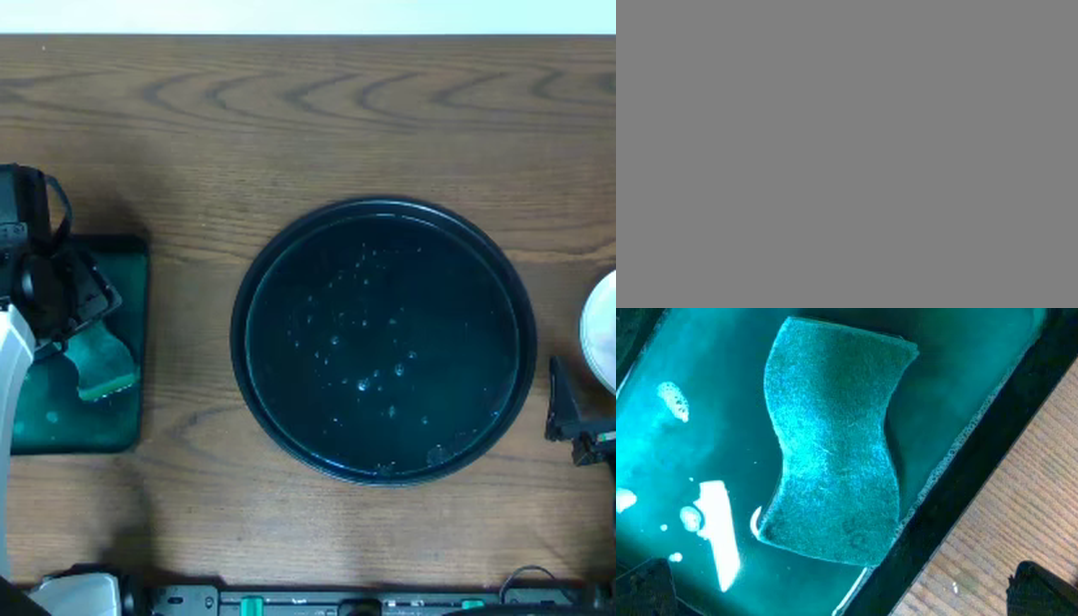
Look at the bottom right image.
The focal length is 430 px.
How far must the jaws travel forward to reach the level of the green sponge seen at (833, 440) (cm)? 11.3
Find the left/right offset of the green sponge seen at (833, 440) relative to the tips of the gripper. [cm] left: 0.4
